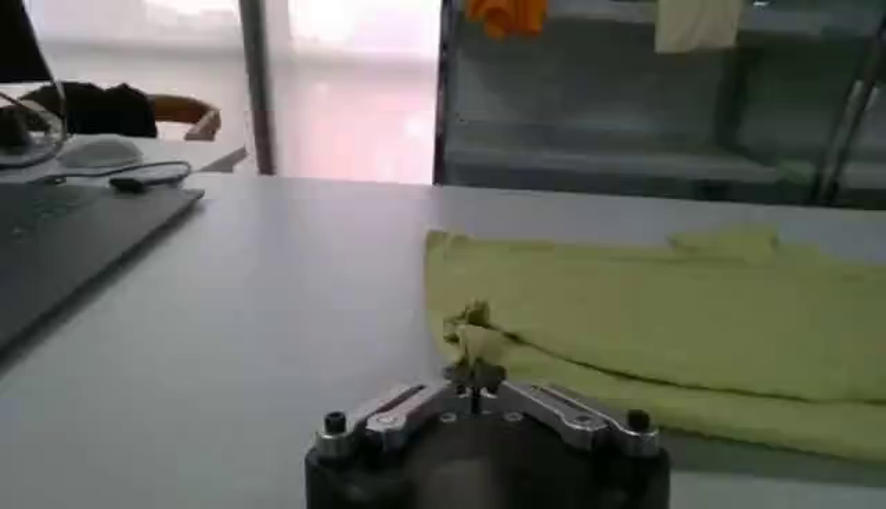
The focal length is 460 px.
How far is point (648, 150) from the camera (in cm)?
130.2
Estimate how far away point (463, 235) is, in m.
0.487
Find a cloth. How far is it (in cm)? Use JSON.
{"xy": [697, 25], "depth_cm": 105.7}
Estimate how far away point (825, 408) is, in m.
0.274
